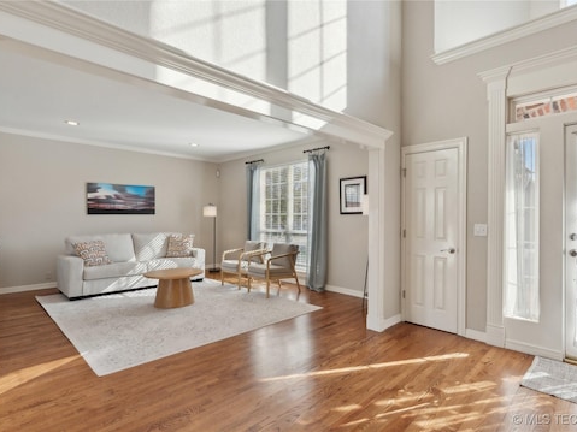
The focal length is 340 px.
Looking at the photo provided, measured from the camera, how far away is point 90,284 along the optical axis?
517cm

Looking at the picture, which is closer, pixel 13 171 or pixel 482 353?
pixel 482 353

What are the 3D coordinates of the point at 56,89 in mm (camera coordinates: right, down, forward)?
(-2438, -1336, 3756)

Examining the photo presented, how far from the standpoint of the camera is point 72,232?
20.3ft

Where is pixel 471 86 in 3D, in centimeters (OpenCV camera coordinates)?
(188, -133, 333)

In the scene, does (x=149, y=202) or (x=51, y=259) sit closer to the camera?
(x=51, y=259)

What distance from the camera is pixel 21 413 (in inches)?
89.2

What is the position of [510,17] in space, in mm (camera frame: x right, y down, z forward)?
(2725, -2436, 3974)

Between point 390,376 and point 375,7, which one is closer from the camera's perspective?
point 390,376

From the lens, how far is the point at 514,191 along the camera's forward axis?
10.1 feet

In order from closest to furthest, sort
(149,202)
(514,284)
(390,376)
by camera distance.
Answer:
(390,376) → (514,284) → (149,202)

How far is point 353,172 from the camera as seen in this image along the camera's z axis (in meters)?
5.33

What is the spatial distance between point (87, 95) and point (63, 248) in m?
3.27

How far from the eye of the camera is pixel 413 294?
3.86m

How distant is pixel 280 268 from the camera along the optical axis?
17.4 ft

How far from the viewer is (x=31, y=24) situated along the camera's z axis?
1.68m

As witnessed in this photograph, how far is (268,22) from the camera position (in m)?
2.69

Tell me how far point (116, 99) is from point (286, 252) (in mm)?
3120

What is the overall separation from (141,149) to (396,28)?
5.17 meters

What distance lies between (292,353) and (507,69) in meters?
3.33

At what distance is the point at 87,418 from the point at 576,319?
377cm

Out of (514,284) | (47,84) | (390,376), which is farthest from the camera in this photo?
(47,84)

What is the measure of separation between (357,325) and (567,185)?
2450 mm
